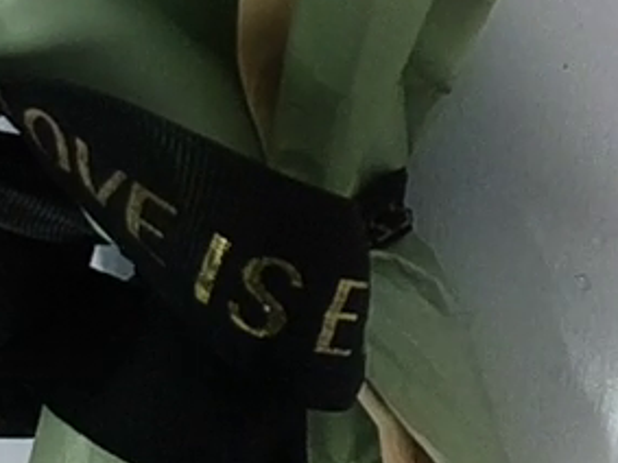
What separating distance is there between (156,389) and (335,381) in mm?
23

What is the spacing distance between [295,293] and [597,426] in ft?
0.28

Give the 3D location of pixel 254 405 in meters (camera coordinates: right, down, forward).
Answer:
(-0.007, 0.022, 0.093)

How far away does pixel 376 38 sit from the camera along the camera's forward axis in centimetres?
9.2

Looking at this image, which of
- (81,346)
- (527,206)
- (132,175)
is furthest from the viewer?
(527,206)

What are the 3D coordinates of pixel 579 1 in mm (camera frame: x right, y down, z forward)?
(49, -40, 125)

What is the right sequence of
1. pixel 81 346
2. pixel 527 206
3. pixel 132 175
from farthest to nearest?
pixel 527 206, pixel 81 346, pixel 132 175

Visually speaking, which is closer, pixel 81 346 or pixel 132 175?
pixel 132 175

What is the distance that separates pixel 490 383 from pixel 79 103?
3.94 inches

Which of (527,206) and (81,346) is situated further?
(527,206)

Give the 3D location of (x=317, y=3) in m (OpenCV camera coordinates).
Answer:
(0.001, -0.028, 0.090)

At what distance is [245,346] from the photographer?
0.09m

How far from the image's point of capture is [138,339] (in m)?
0.10

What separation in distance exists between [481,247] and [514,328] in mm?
17

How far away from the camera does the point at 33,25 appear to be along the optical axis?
0.09 metres

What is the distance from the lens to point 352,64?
94 mm

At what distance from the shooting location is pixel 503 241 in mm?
141

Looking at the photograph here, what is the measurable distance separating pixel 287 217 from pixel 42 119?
0.03m

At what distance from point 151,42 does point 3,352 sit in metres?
0.05

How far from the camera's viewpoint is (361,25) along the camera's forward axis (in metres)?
0.09

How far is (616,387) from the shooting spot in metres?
0.14

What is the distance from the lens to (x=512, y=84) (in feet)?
0.44
